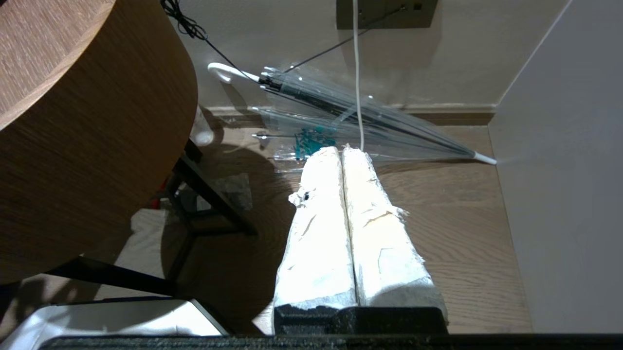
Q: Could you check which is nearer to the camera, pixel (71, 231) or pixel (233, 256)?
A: pixel (71, 231)
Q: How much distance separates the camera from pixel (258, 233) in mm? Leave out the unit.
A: 735
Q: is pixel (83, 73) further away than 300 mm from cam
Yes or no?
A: no
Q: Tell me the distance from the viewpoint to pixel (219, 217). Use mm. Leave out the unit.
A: 753
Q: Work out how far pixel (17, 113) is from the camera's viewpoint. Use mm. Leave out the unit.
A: 201
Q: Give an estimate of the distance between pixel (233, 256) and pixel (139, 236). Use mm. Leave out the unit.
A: 253
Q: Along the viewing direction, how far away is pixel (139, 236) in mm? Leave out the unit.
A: 768
